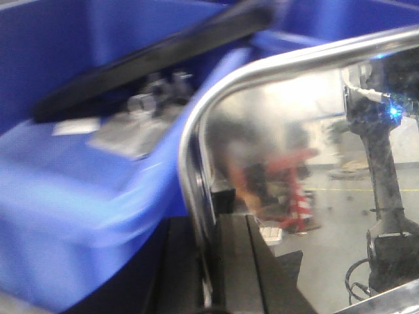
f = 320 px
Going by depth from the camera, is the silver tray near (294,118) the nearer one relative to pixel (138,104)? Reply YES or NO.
YES
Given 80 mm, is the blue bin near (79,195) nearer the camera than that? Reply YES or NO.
NO
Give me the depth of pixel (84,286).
about 245 mm
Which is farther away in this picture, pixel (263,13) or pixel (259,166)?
pixel (263,13)
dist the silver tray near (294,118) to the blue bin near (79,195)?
about 131 mm
